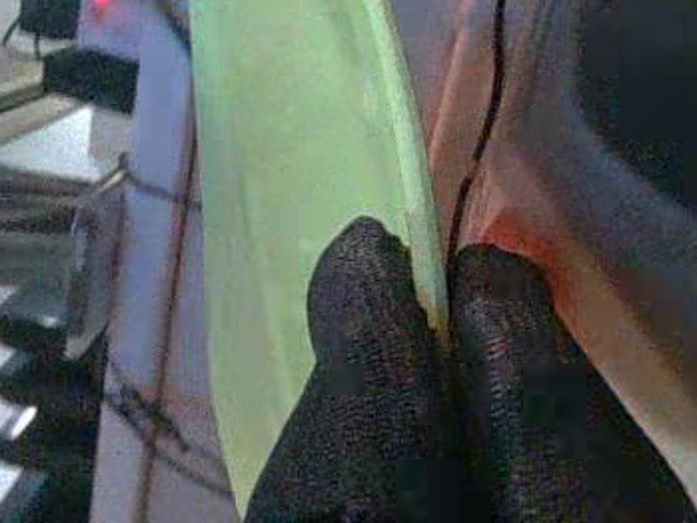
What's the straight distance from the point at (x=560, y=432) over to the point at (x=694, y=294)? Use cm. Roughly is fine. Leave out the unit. 17
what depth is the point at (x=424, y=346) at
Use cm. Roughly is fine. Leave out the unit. 8
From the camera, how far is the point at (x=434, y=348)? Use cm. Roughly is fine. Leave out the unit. 8
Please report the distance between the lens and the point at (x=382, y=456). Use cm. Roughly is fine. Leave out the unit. 6
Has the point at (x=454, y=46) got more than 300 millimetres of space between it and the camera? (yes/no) Yes.
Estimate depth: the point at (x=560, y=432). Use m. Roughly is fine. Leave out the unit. 0.06
